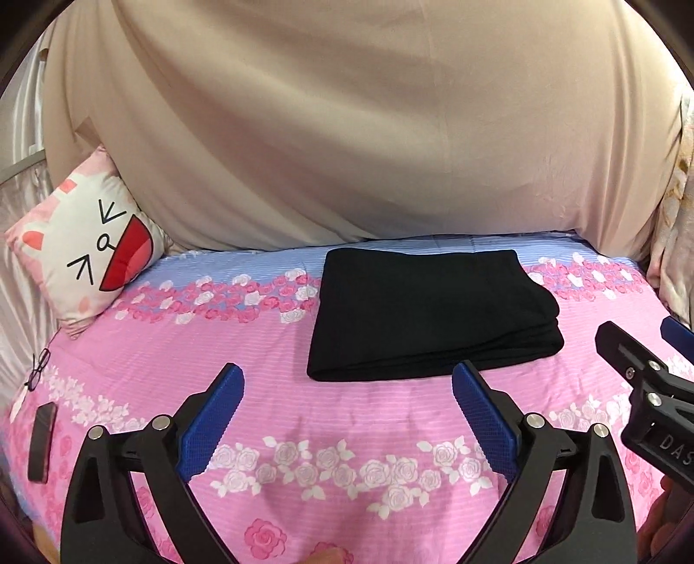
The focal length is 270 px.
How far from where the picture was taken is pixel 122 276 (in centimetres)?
46.8

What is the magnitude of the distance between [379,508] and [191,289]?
480 mm

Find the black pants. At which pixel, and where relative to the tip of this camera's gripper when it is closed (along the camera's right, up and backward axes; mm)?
(430, 312), offset (91, 15, -161)

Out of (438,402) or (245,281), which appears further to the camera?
(245,281)

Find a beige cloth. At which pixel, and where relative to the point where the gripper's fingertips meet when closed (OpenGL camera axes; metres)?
(347, 130), offset (0.000, 0.251, -0.182)

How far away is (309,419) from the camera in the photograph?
245mm

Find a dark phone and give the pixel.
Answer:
(41, 440)

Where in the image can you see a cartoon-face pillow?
[83,256]

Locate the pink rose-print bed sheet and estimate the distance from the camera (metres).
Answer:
(143, 347), 0.341 metres

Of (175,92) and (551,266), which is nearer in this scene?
(175,92)

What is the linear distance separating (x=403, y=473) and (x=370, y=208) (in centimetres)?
37.2

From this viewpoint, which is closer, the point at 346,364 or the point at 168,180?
the point at 346,364

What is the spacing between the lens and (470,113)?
27.6cm

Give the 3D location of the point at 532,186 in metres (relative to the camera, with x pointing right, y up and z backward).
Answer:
(0.303, 0.176, -0.345)

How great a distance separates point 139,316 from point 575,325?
0.745 m

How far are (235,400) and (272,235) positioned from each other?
1.472ft

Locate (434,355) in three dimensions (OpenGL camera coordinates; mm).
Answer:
(85, -59, -254)

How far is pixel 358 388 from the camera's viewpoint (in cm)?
27.2

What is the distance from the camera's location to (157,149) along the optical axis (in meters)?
0.370

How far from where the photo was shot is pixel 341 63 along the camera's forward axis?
249mm

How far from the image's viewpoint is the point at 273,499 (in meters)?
0.178

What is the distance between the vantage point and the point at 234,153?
369 millimetres
